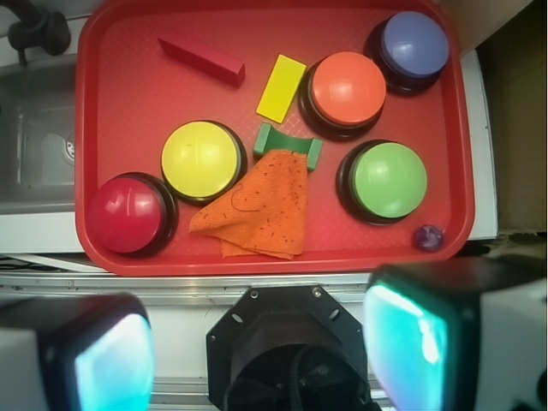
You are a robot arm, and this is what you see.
What depth would a depth sensor at the camera report for the yellow button at (201, 159) in centimetres? Number only. Answer: 25.7
Determine the distance from the yellow button at (201, 159) to the spot at (348, 333). Give it in centimetres. Number only. Answer: 21.1
Please tell me the depth of the yellow wedge block at (282, 88) as seen from the camera. Give it in centimetres. Number only. Answer: 27.8
In this picture, how far from the camera is the dark red block at (201, 58) in centimetres? Number only. Answer: 26.8
Let me know the depth of the spot at (475, 249). Give it in centimetres. Number only. Answer: 29.6
